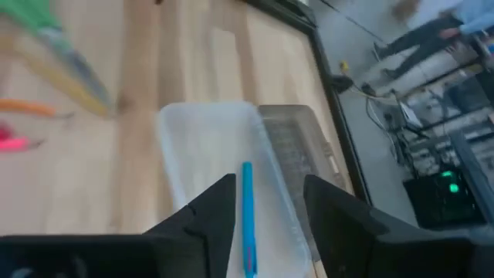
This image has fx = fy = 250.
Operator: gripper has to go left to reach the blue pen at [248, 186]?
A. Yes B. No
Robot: A. Yes
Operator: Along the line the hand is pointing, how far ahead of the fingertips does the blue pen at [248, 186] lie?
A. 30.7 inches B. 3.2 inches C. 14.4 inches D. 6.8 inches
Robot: D. 6.8 inches
